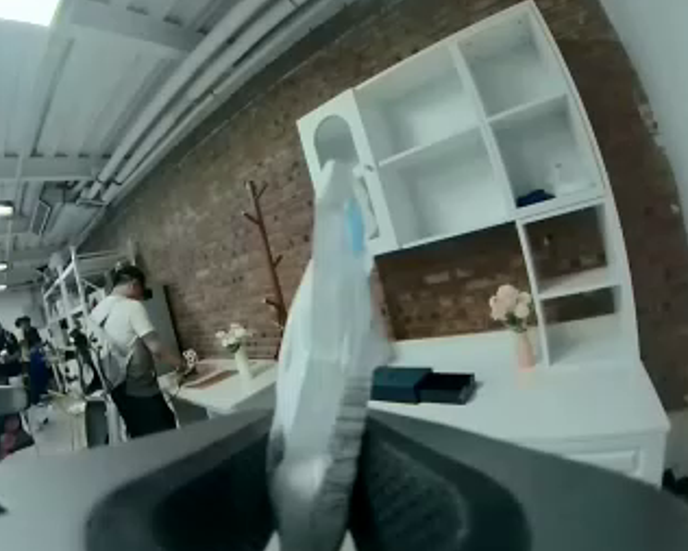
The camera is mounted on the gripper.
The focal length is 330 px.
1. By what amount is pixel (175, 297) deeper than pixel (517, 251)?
approx. 1.49 m
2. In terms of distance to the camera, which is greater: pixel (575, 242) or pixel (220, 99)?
pixel (220, 99)
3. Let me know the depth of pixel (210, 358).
approx. 2.60 m
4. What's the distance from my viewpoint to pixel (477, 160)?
approx. 1.20 m
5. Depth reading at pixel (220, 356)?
approx. 2.51 m
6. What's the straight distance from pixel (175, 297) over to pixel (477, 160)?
approx. 2.65 m
